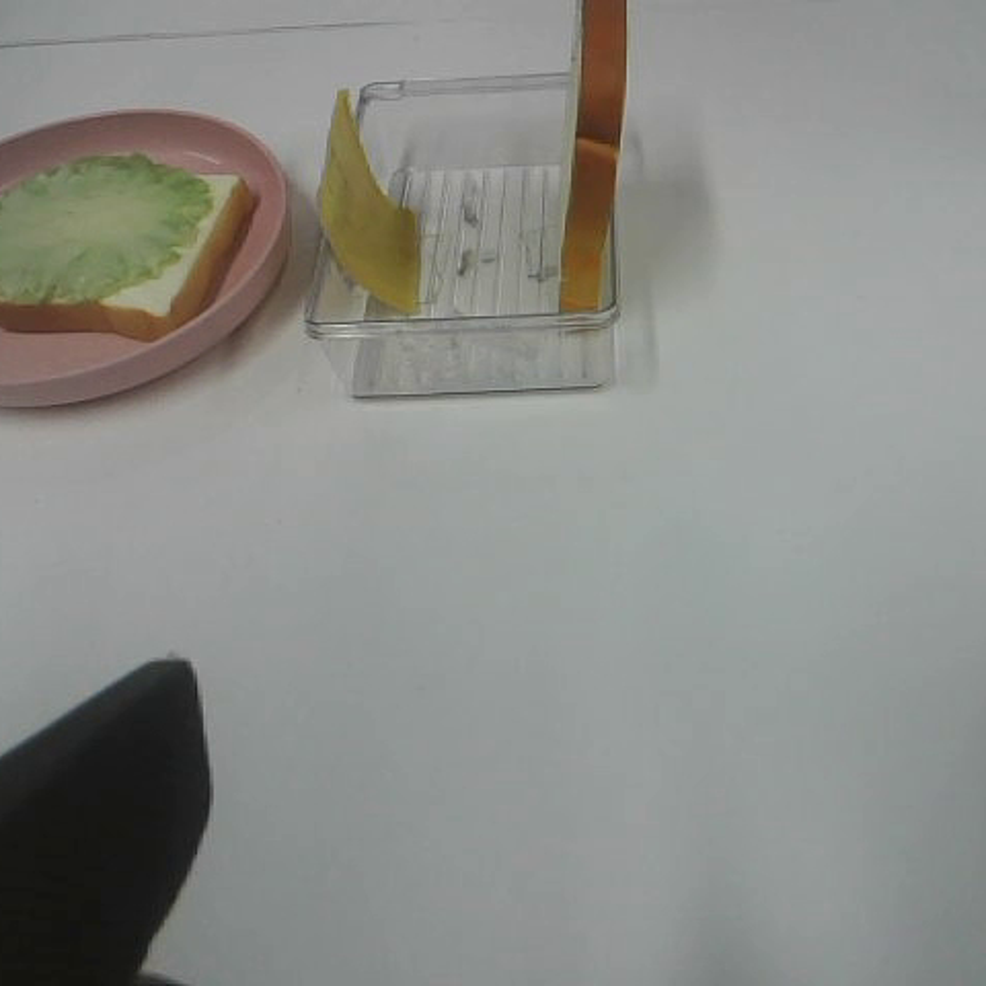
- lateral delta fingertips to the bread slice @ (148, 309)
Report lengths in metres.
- Left: 0.197 metres
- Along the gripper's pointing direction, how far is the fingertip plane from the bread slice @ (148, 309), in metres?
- 0.372 metres
